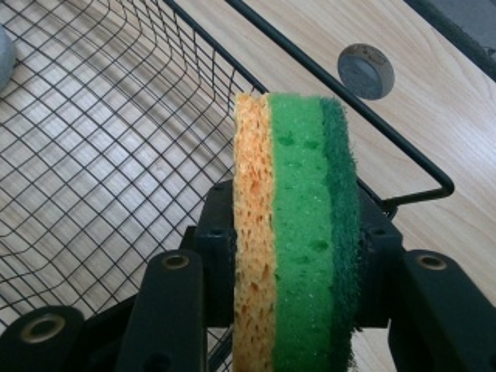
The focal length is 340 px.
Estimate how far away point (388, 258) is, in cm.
7.5
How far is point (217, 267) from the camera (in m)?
0.075
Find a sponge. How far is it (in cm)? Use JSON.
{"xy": [295, 197], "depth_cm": 7.4}
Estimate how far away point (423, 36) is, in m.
0.286
